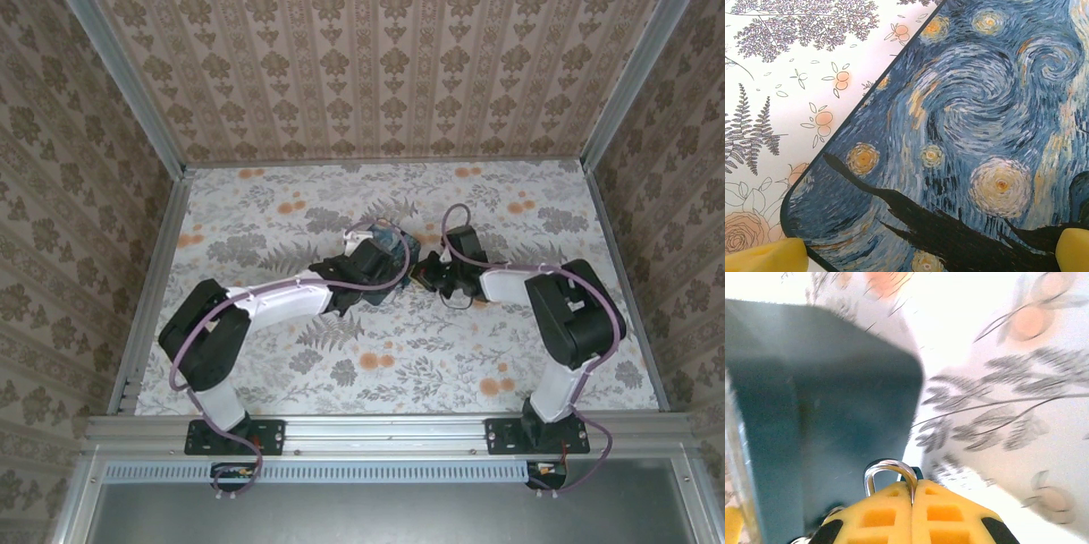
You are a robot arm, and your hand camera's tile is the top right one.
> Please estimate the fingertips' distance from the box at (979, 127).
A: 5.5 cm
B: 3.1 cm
A: 5.5 cm
